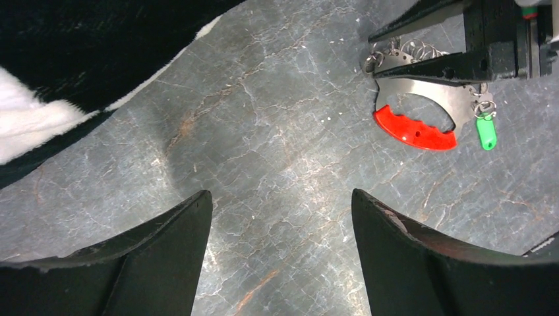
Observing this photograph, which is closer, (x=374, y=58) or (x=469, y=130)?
(x=374, y=58)

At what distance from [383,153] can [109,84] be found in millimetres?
260

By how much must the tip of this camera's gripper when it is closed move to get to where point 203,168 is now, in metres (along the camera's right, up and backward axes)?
(-0.070, 0.010, -0.104)

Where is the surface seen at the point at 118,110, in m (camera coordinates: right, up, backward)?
(-0.132, 0.038, -0.226)

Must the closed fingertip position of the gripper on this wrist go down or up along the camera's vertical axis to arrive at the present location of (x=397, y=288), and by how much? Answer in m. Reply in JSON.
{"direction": "down", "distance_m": 0.022}

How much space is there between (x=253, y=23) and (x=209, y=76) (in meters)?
0.060

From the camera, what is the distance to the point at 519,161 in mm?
375

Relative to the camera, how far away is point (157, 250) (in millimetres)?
85

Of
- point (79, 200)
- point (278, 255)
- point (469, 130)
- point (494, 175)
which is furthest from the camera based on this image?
point (494, 175)

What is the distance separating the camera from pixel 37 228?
22.0cm

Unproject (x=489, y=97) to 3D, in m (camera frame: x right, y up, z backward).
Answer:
(0.250, 0.074, -0.343)

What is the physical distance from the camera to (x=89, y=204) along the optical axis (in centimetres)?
22.9

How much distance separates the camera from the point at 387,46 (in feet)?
0.956

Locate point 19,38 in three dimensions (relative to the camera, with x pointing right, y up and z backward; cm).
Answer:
(-8.8, 4.0, -9.4)

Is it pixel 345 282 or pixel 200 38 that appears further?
pixel 345 282

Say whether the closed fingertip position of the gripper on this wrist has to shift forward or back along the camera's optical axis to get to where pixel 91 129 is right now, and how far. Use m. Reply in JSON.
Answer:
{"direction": "forward", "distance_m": 0.026}

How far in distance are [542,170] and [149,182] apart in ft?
1.631

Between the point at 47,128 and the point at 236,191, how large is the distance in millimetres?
155

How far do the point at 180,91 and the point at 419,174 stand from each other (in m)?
0.269

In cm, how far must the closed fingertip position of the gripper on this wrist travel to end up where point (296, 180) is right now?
13.3

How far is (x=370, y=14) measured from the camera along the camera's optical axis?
28.0 cm

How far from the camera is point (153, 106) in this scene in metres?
0.234

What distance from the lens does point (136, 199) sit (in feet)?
0.786

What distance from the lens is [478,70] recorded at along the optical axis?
18.0cm

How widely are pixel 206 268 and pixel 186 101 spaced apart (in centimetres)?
15.5

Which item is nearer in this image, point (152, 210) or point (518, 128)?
point (152, 210)

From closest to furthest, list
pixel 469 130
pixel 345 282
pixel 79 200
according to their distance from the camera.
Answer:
1. pixel 79 200
2. pixel 345 282
3. pixel 469 130
